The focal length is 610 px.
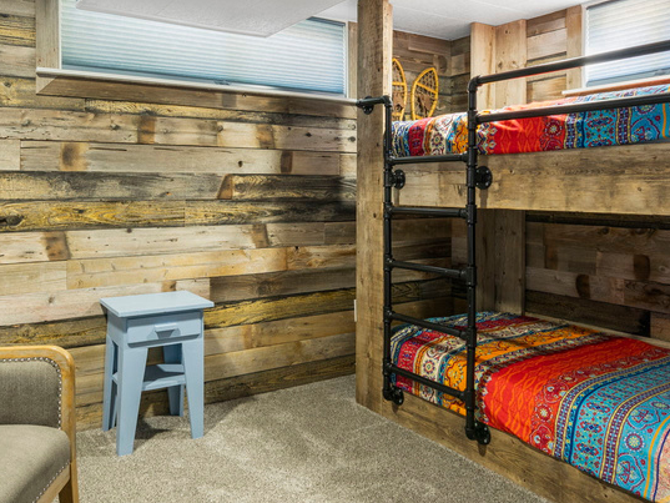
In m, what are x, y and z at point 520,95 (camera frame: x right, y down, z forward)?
(1.26, -1.07, 4.14)

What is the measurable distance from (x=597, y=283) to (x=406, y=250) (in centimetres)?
120

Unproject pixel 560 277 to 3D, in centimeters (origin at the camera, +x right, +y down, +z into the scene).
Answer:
(140, 15, 385)

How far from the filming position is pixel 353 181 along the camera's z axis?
4.06 metres

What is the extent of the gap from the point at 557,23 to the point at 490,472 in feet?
9.28

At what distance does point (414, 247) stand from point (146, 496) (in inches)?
95.9

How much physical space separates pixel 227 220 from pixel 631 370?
219 cm

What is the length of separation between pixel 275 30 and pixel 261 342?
1831mm

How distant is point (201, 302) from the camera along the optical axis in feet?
9.88

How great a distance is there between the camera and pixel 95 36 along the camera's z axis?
3097 millimetres

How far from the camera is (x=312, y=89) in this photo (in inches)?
154

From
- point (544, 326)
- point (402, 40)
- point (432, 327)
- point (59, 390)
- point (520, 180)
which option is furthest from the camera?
point (402, 40)

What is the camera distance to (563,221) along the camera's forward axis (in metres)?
3.84

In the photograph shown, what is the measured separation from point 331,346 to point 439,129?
5.74ft

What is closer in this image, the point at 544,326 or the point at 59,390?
the point at 59,390

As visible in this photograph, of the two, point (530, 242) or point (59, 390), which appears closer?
point (59, 390)

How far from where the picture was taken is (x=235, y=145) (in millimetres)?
3544

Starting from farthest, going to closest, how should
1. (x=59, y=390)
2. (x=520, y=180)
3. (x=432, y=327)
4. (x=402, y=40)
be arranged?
(x=402, y=40), (x=432, y=327), (x=520, y=180), (x=59, y=390)

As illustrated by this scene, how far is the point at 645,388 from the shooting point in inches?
95.3

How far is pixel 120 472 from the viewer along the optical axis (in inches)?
104

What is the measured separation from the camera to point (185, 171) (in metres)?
3.38

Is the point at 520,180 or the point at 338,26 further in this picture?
the point at 338,26

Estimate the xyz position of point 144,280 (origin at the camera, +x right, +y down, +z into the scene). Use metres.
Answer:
(-1.04, 0.15, 3.29)
